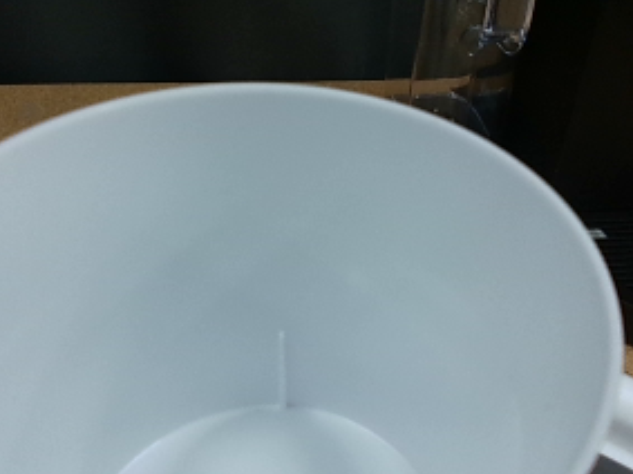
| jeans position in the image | Not in view |
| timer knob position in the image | Not in view |
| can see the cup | Yes |
